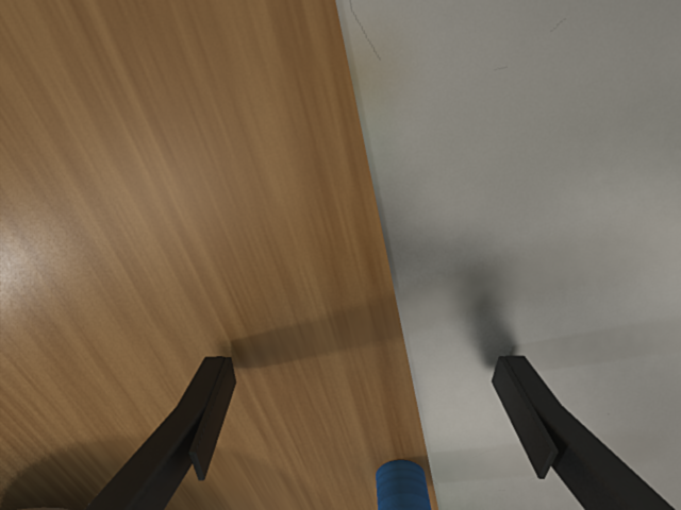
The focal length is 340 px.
[INFO] TCP line-up move for pixel x=188, y=12 (centimetres; use signs: + is right and up): -4.9, 11.9
[INFO] TCP line-up move for pixel x=113, y=279 (centimetres; count right and up as positive): -9.4, 3.8
[INFO] TCP line-up move for pixel x=78, y=281 (centimetres; positive means right and up): -10.7, 3.7
[INFO] fingertips to pixel x=78, y=281 along approach axis (centimetres): 0.9
